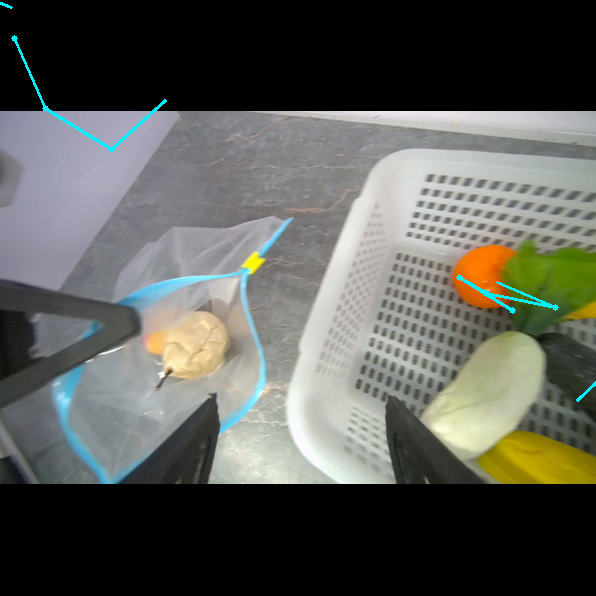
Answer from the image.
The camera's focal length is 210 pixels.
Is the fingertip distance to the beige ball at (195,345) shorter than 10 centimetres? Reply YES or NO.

NO.

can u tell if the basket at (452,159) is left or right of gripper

Right.

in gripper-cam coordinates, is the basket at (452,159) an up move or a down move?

Up.

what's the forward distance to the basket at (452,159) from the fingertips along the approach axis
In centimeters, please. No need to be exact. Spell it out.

Fifteen centimetres.

